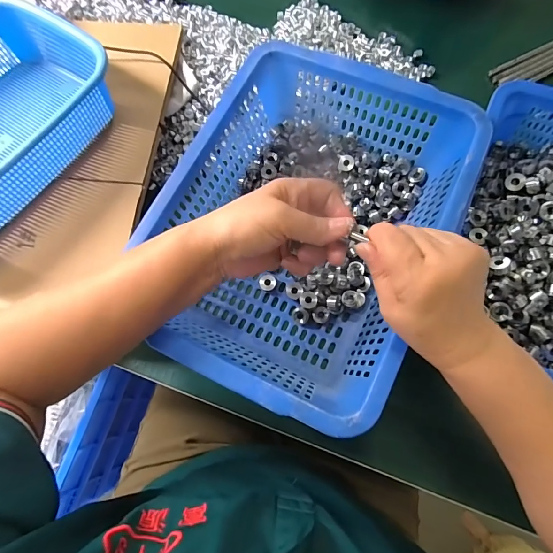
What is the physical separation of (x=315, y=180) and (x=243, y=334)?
0.21m

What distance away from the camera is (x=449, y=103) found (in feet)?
1.24

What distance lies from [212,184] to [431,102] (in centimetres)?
25.1

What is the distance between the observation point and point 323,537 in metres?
0.25

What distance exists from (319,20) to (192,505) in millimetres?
626

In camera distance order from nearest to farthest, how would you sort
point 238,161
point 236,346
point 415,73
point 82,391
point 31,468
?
point 31,468
point 236,346
point 238,161
point 415,73
point 82,391

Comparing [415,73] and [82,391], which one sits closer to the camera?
[415,73]

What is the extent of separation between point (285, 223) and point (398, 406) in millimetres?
276

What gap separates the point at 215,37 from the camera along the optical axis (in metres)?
0.53

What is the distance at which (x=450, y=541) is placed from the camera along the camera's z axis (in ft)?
3.40

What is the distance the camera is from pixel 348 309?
1.393ft

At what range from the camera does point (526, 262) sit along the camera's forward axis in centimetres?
36.8

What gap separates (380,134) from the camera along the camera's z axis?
43.8cm

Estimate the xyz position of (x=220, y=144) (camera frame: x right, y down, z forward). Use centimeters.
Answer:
(-6.2, -14.7, 40.2)

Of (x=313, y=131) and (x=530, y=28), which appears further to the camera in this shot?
(x=530, y=28)

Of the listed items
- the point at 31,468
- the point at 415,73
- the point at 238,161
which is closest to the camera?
the point at 31,468

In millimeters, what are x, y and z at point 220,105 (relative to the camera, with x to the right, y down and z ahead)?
(-60, -183, 388)

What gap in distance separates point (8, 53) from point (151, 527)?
1.865ft

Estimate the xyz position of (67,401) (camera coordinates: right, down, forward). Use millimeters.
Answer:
(-434, 260, 754)

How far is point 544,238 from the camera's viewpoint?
1.217 ft

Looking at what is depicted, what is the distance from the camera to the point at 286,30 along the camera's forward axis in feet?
1.79

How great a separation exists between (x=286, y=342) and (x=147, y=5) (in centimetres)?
54.9

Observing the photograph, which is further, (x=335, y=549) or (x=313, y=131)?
(x=313, y=131)
